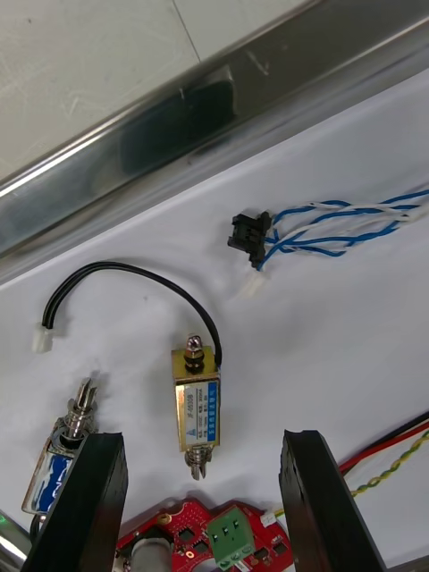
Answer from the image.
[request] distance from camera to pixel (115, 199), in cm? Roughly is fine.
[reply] Around 7 centimetres.
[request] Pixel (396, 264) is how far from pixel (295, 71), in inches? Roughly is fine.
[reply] It comes to 3 inches.
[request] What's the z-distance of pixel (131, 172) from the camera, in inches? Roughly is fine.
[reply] I'd say 3 inches.
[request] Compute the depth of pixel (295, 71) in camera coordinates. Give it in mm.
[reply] Estimated at 62 millimetres.
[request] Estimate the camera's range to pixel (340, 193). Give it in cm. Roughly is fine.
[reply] Depth: 10 centimetres.
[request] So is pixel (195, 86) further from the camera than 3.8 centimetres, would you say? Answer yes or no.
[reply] Yes.
